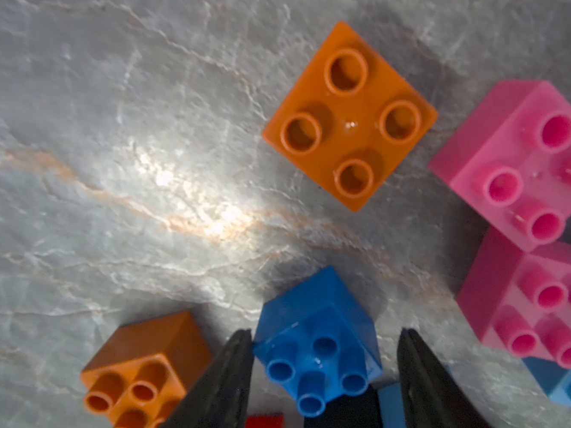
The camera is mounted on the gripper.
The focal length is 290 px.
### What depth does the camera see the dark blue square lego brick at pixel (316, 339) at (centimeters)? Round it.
9 cm

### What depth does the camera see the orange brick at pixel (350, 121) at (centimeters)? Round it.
7 cm

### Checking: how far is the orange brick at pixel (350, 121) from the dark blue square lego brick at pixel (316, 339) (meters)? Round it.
0.06 m

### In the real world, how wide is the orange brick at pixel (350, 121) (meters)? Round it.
0.03 m

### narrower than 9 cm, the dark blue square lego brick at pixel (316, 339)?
Yes

